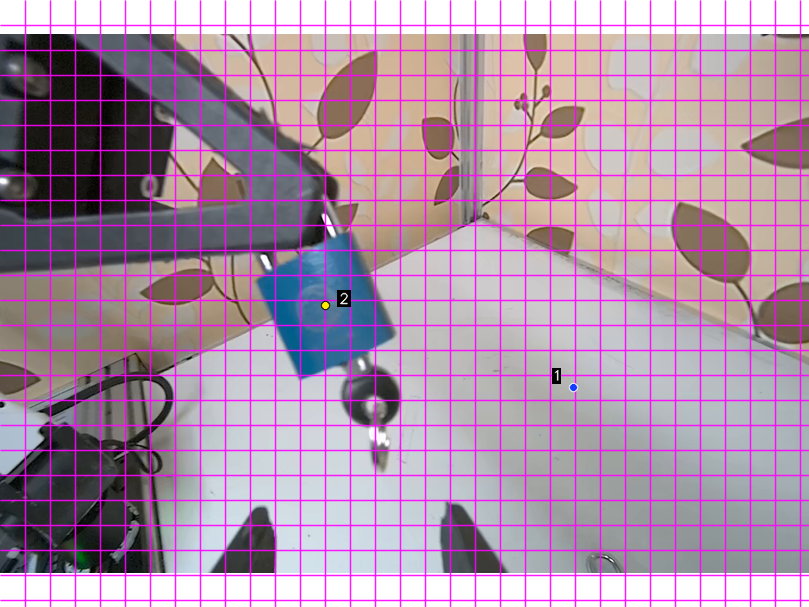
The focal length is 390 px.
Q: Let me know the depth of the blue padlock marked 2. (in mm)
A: 86 millimetres
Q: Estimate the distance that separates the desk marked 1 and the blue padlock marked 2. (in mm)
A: 490 millimetres
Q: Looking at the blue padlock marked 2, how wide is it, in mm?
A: 24 millimetres
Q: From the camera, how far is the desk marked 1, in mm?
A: 483 millimetres
